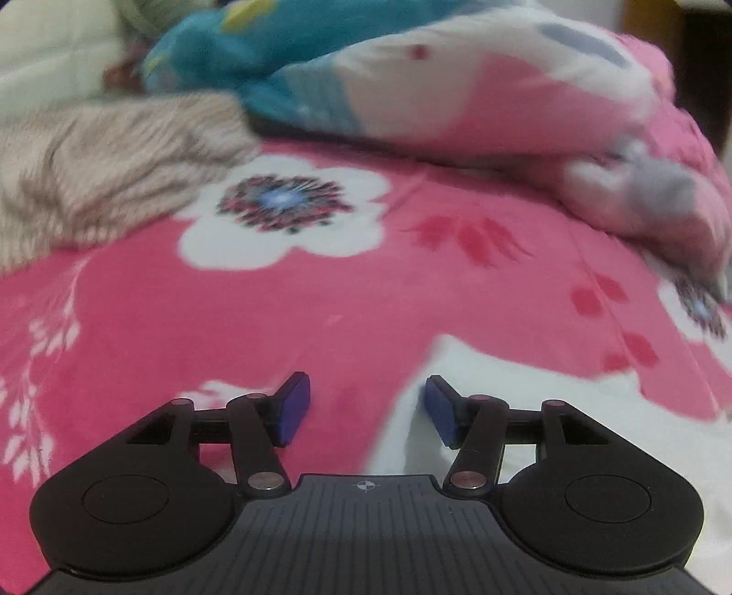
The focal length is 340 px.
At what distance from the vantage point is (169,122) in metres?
0.27

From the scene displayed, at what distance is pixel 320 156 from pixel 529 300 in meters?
0.30

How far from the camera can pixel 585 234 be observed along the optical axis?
1.315 ft

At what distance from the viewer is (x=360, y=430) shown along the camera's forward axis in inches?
6.03

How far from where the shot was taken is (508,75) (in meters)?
0.31

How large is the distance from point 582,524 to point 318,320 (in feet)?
0.58

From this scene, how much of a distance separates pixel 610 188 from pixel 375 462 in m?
0.47

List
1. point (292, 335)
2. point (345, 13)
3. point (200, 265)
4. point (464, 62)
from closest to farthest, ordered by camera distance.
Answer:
point (292, 335), point (200, 265), point (464, 62), point (345, 13)

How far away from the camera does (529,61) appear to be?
0.29 metres

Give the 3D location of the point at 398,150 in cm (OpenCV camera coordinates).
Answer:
(4.3, -20.5, 43.4)

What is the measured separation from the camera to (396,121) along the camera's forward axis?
0.39m

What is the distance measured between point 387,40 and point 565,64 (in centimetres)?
22.3

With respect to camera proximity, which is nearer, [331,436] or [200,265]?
[331,436]

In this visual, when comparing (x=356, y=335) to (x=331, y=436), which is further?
(x=356, y=335)

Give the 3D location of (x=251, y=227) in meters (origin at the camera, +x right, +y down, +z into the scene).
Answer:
(-0.096, -0.061, 0.271)

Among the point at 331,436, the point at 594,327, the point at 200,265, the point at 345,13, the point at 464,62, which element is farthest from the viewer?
the point at 345,13

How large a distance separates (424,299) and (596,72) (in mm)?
418

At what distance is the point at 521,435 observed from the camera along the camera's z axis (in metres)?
0.09

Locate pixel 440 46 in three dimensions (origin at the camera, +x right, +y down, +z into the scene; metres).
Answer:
(0.081, -0.281, 0.297)

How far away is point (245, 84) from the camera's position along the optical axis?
0.41 metres

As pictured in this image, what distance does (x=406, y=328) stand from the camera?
214 mm

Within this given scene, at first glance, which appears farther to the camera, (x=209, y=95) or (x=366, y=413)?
(x=209, y=95)

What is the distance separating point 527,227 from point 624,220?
0.17m
